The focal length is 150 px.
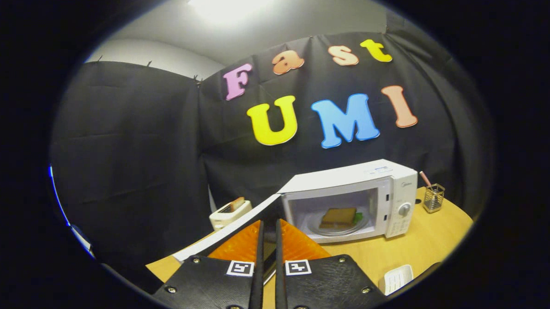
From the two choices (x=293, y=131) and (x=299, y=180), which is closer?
(x=299, y=180)

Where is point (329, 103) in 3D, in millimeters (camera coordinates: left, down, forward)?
(-291, -315, 738)

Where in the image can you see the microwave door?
(230, 230)

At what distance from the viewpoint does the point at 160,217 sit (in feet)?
2.032

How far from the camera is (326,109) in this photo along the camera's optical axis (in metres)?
0.744

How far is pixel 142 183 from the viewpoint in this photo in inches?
23.11

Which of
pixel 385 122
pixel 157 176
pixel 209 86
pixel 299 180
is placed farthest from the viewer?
pixel 209 86

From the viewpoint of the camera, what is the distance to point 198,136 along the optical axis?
1046 millimetres

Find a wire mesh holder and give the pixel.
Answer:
(434, 198)

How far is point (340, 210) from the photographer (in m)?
0.487

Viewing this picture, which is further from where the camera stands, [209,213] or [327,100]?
[209,213]

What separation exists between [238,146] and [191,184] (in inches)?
17.51

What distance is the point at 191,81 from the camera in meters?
1.054

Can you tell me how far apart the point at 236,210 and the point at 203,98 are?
3.508 ft

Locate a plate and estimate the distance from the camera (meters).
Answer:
[315, 228], 0.467 meters

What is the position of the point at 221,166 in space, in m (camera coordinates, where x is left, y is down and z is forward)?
(0.370, 0.092, 1.005)

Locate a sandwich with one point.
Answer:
(338, 216)

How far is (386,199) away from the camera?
30.5 centimetres

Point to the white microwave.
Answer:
(360,192)

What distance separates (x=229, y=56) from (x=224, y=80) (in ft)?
4.964

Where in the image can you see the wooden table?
[415,248]

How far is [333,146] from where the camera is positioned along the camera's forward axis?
29.01 inches

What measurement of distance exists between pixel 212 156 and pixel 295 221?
83.9 centimetres
